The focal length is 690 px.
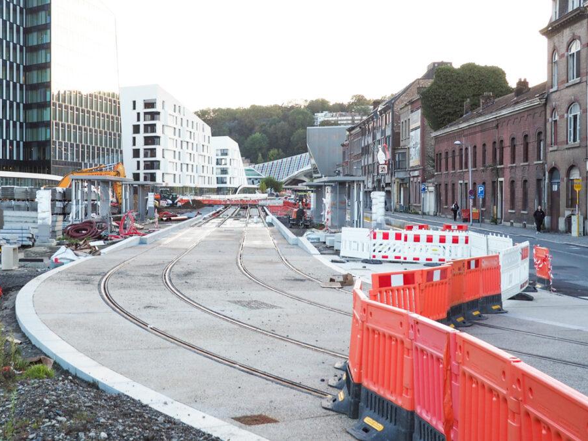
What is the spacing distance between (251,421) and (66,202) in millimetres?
42712

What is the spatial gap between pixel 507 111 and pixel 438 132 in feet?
53.3

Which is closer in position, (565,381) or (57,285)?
(565,381)

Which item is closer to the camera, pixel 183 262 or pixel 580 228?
pixel 183 262

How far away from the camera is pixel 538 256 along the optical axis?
58.5 ft

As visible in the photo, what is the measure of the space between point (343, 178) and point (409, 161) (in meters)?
46.0

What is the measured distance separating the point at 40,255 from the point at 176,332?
16.4 meters

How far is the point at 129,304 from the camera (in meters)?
13.4

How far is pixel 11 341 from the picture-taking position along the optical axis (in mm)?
8581

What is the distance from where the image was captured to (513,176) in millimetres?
47983

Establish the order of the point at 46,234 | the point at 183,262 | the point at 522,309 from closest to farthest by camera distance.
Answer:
1. the point at 522,309
2. the point at 183,262
3. the point at 46,234

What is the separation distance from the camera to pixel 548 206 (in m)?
41.9

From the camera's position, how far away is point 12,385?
719 cm

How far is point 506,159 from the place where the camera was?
1941 inches

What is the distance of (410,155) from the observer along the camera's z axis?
77.0 m

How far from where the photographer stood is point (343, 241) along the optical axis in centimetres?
2426

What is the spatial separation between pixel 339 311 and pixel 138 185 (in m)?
43.6

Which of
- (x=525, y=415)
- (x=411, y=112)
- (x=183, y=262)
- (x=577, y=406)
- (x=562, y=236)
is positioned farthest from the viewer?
(x=411, y=112)

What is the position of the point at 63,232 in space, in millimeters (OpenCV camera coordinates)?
(-11306, 577, 33896)

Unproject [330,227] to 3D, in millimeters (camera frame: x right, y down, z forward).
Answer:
(1889, 340, 36189)

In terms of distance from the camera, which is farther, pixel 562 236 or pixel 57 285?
pixel 562 236

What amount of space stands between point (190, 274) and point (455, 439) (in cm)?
1461

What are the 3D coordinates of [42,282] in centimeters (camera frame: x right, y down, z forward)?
(-593, 147, 1630)
